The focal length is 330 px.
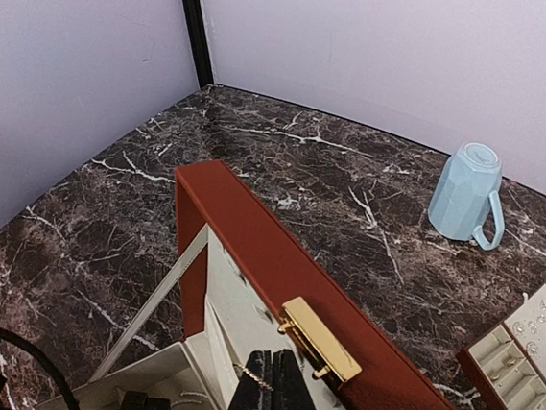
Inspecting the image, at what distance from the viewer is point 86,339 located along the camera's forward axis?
1.051 feet

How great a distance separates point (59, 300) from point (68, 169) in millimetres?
347

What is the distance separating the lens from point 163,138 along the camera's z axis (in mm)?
605

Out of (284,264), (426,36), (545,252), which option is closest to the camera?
(284,264)

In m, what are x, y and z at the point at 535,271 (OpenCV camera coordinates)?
(0.346, 0.089, 0.332)

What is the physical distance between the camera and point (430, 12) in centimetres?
41.0

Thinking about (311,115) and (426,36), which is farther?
(311,115)

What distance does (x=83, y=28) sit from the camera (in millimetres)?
498

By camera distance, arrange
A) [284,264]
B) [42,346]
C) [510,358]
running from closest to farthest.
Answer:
1. [284,264]
2. [510,358]
3. [42,346]

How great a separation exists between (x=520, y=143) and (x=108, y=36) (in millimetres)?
796

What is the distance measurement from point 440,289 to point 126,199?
0.465 meters

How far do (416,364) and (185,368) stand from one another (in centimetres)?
23.2

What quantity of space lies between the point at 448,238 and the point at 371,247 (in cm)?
10.8

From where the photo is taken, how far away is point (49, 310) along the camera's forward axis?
347 millimetres

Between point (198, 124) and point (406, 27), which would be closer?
point (406, 27)

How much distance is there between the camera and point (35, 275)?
1.267 feet

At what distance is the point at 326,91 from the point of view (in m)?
0.626

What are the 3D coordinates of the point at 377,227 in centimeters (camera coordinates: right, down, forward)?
(13.6, 2.9, 41.4)

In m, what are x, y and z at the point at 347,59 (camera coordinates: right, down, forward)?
(0.138, -0.266, 0.552)

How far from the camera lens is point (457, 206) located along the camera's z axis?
35.5cm

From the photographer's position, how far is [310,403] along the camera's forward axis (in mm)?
65

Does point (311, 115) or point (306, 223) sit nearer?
point (306, 223)

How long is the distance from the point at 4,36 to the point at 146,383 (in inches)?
22.89
